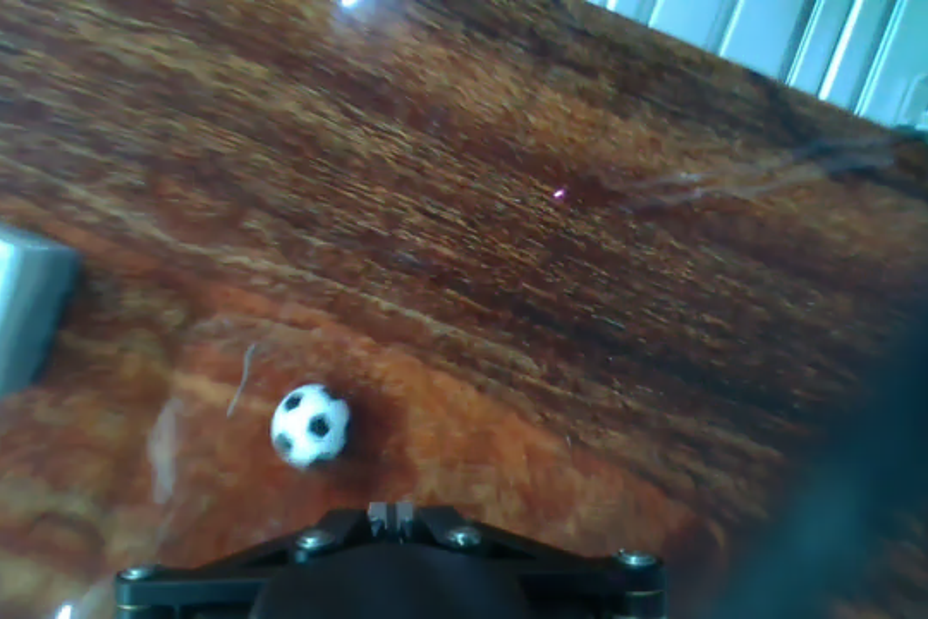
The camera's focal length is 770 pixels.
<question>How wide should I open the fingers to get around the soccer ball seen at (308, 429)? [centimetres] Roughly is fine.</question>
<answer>3</answer>
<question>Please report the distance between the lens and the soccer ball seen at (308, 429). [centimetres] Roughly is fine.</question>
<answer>34</answer>
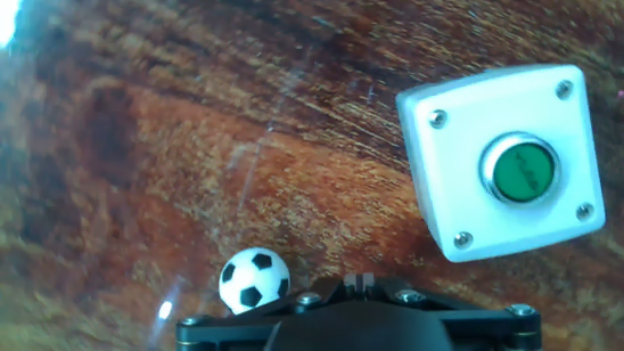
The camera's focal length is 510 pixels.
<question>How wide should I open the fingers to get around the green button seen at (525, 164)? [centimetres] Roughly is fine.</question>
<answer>2</answer>
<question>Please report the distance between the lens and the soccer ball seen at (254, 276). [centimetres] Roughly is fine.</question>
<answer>25</answer>
